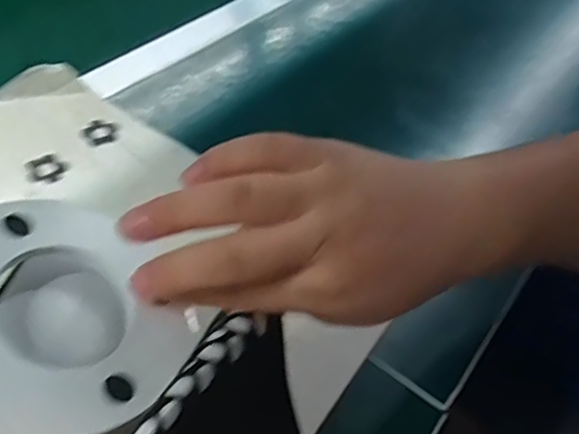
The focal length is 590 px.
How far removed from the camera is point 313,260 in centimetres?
20.4

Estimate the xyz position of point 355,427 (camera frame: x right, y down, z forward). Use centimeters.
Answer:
(3.7, 11.9, 33.0)

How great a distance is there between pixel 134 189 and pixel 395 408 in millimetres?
233

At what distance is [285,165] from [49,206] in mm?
95

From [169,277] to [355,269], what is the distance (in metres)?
0.066

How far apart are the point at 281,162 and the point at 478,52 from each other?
471 millimetres

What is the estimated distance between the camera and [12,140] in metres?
0.438

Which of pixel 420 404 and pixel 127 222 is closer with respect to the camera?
pixel 127 222

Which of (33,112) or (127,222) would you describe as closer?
(127,222)

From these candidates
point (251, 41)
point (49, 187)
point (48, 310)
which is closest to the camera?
point (48, 310)

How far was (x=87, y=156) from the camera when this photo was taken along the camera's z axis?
0.437 metres

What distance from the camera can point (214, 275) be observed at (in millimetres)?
201

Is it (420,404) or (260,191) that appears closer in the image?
(260,191)

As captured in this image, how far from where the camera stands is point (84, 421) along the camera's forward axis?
187mm

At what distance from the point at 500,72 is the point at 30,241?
53.9 cm

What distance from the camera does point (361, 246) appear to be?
209 mm

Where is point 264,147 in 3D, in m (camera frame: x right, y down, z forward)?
(-0.009, -0.025, 0.211)

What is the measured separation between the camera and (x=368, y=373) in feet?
1.142

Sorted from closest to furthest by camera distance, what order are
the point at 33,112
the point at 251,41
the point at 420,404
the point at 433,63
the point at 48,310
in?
the point at 48,310, the point at 420,404, the point at 33,112, the point at 251,41, the point at 433,63

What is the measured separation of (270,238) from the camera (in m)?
0.198

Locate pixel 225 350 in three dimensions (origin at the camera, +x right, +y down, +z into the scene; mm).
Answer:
(-24, 49, 217)

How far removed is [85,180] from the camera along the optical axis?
1.389ft
